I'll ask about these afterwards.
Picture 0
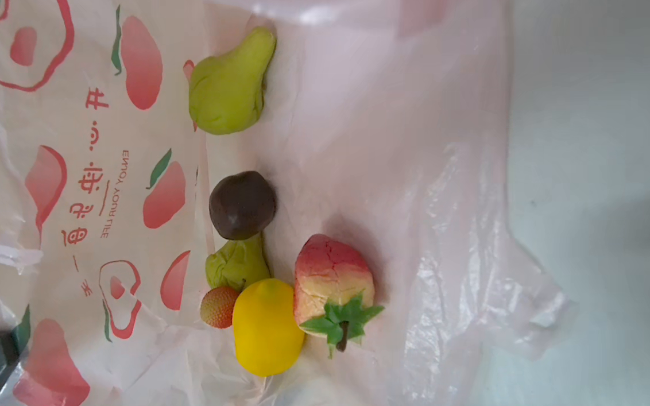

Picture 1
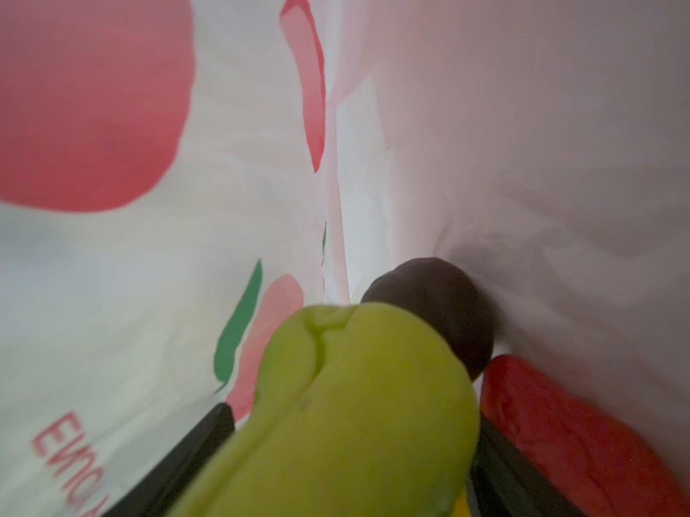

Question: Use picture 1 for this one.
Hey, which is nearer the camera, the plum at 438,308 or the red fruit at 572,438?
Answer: the red fruit

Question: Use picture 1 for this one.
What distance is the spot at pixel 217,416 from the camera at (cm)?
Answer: 8.5 cm

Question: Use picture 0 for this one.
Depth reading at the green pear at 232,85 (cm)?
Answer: 32.2 cm

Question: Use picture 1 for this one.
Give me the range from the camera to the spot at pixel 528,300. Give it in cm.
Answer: 10.8 cm

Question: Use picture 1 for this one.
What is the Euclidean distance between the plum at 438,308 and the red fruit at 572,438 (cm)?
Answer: 5.4 cm

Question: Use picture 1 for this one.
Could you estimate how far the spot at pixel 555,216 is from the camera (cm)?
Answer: 9.0 cm

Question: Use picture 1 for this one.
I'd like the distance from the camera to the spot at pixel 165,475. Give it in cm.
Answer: 6.5 cm

